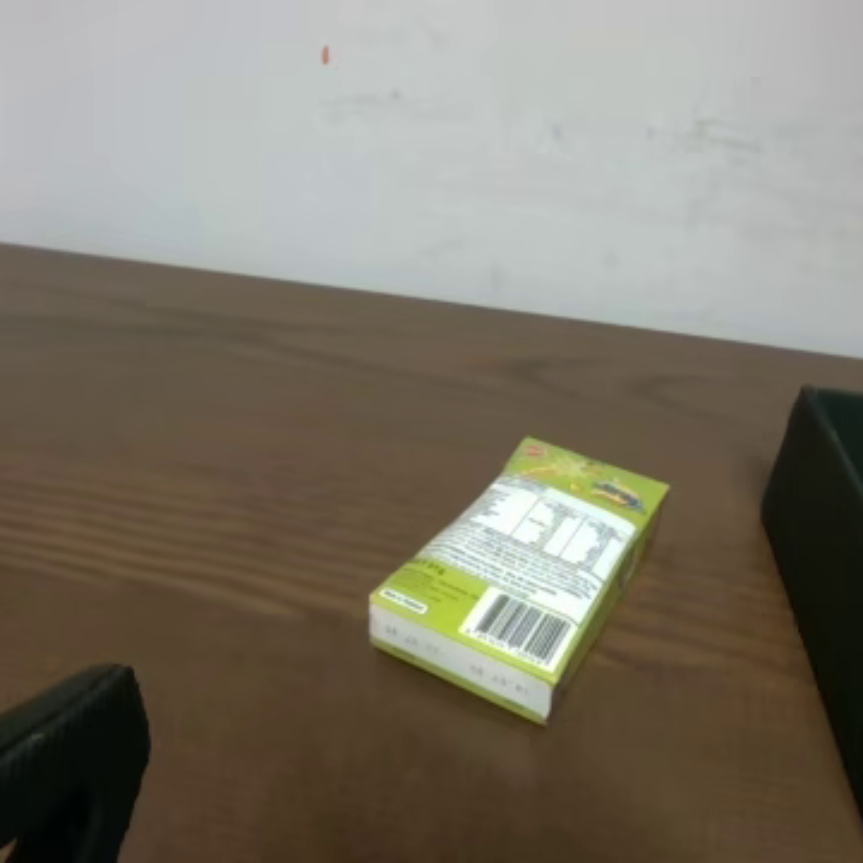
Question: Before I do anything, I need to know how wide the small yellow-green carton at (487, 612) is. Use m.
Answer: 0.074m

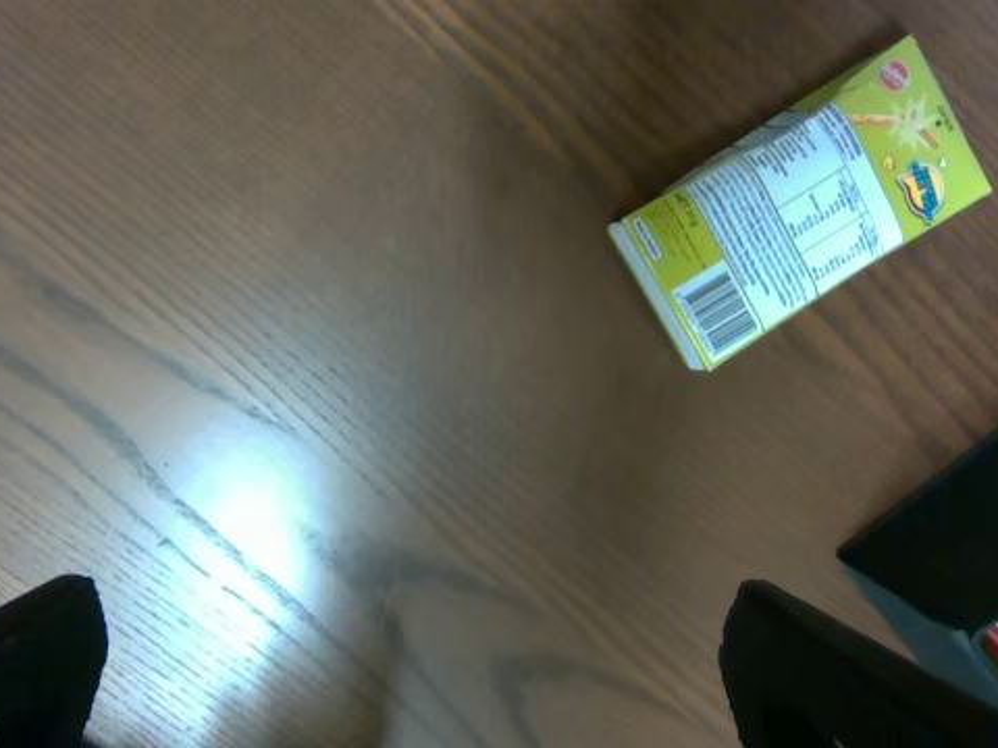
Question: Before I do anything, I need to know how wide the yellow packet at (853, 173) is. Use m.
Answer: 0.075m

